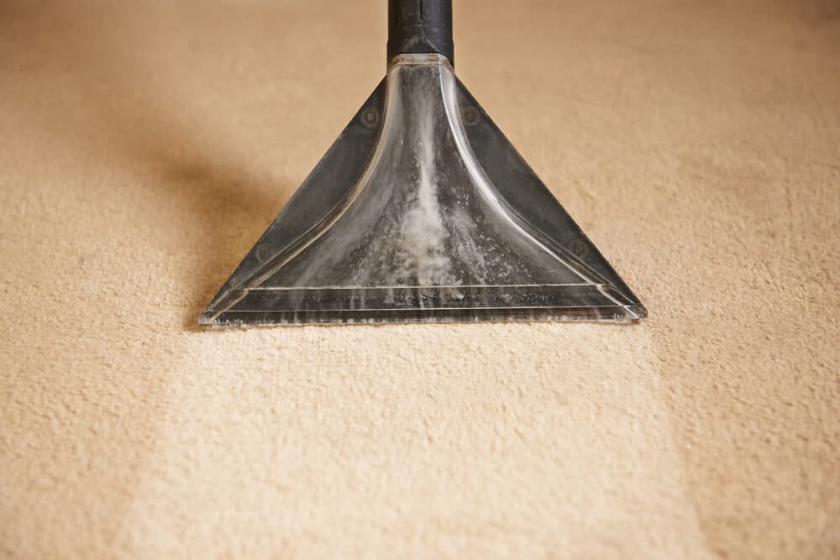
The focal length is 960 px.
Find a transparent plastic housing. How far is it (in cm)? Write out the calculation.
Location: (422, 226)
Edge pixels: (258, 243), (574, 222)
Size in pixels = √((574 - 258)² + (243 - 222)²) = 317 px
Real size ≈ 18.5 cm
Distance from the camera = focal length · real size / size in pixels = 960 · 18.5 / 317 = 56.0 cm
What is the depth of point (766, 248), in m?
0.630
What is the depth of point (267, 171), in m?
0.719
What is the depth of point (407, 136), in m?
0.564
